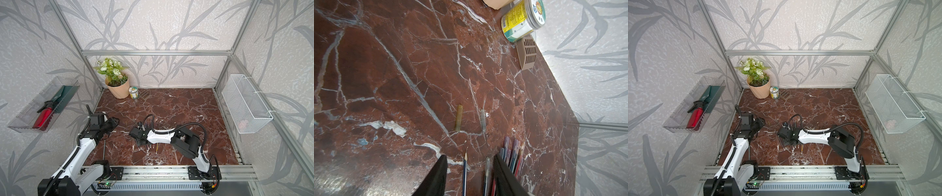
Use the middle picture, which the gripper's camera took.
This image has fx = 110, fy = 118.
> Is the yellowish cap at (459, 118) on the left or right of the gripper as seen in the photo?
left
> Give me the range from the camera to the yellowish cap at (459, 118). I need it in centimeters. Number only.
21.5
